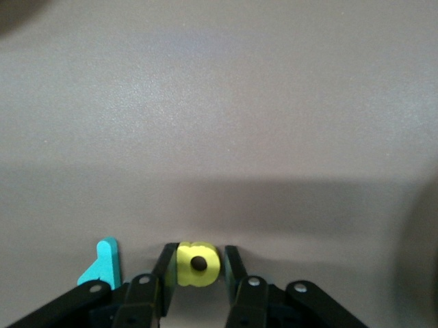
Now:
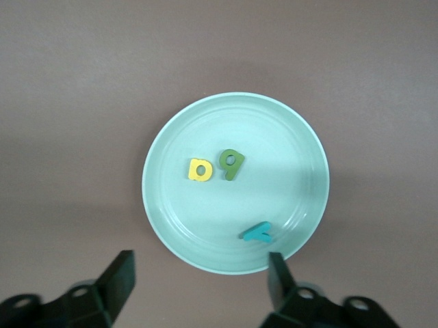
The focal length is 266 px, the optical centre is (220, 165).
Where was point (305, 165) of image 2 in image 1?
out of view
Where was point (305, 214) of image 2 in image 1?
out of view
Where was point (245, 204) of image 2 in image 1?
out of view
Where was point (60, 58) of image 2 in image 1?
[266, 55]
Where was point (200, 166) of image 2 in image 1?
out of view
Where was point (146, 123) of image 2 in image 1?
[425, 164]
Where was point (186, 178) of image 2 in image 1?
out of view
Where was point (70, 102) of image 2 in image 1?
[282, 134]
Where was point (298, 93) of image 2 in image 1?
out of view
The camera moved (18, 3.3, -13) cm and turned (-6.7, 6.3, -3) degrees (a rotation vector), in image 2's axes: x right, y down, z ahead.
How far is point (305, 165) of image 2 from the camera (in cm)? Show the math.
In image 1: out of view, so can't triangulate
Depth by eye ≈ 29.1 cm
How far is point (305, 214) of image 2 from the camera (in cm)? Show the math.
In image 1: out of view, so can't triangulate
Depth by eye ≈ 29.9 cm
